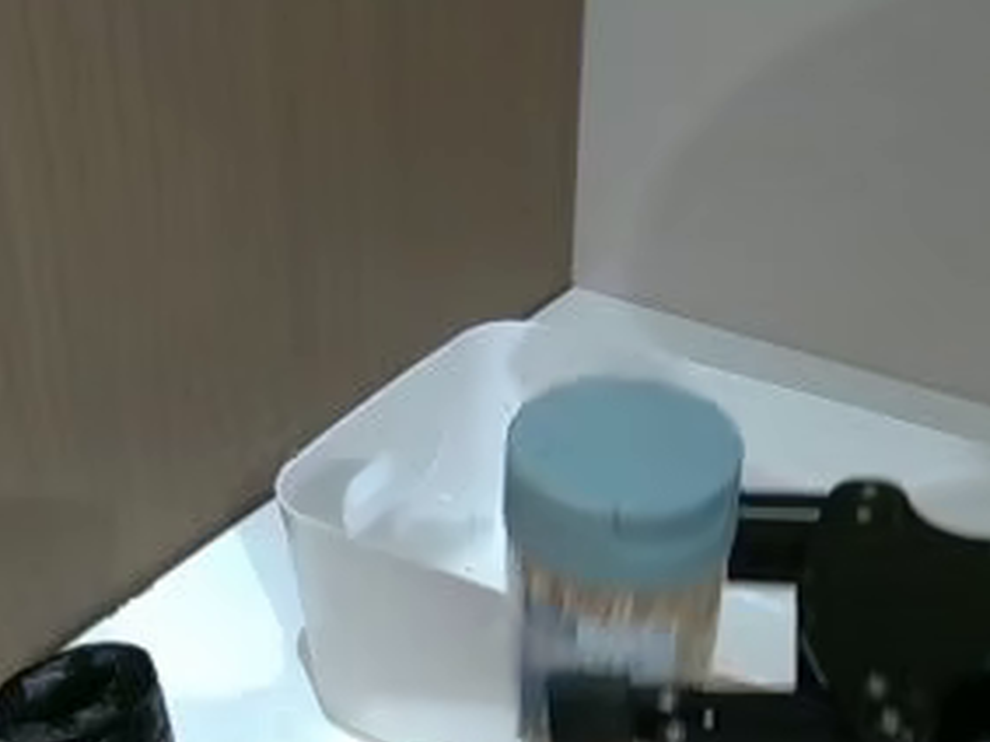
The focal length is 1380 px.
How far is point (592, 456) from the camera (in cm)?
28.0
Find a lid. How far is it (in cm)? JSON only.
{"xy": [617, 463], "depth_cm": 27.8}
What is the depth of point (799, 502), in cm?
33.8
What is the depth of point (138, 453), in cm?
65.5
